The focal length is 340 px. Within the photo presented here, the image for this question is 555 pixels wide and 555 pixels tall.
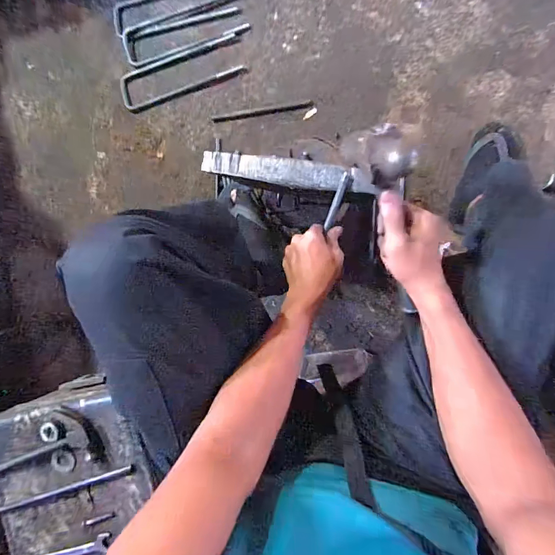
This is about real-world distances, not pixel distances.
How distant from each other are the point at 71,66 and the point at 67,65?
11 mm

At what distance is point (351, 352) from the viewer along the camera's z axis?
0.885 meters

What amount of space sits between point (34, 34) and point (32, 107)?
0.211 metres

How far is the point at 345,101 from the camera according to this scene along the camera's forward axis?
90.7 centimetres

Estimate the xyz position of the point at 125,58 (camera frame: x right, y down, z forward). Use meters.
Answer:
(-0.440, -0.633, 0.988)

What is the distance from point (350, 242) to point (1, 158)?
110.5 cm

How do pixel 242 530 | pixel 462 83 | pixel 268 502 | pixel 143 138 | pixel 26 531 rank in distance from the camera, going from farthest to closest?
pixel 143 138, pixel 462 83, pixel 26 531, pixel 268 502, pixel 242 530

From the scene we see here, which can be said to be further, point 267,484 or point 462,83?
point 462,83

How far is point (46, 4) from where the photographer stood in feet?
3.359

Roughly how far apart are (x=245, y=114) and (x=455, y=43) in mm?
574

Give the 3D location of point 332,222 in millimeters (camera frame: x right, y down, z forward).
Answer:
(88, -88, 550)

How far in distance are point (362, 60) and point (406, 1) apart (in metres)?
0.185

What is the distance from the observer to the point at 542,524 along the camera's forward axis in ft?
0.921

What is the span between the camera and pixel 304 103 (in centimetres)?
92.2

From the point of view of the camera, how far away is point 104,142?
3.366 feet

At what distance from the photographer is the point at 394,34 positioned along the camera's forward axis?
887mm

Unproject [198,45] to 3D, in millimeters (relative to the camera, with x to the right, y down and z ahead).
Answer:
(-225, -658, 968)

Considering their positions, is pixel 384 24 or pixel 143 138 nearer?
pixel 384 24

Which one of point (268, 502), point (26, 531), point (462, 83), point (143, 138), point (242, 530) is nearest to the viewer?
point (242, 530)

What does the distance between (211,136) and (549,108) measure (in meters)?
0.864

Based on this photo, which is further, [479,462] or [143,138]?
[143,138]

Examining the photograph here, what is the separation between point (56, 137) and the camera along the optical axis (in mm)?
1051

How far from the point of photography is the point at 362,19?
899 mm
